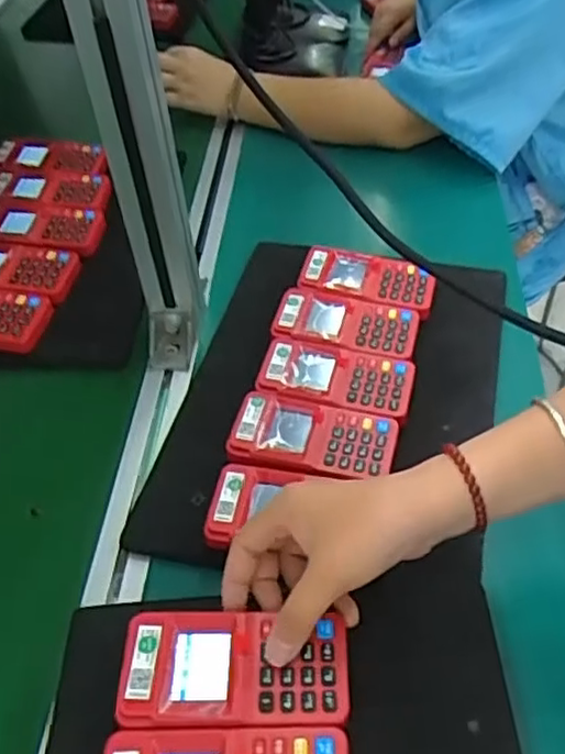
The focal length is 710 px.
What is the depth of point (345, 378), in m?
0.566
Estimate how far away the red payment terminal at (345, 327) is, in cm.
61.4
